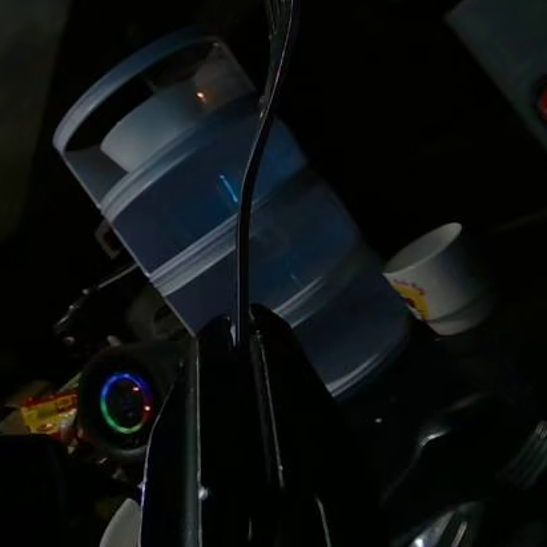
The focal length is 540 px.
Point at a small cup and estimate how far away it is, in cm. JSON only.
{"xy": [442, 282], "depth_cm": 47.8}
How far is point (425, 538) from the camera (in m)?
0.306
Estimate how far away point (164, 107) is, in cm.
60.5
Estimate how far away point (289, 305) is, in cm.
53.5
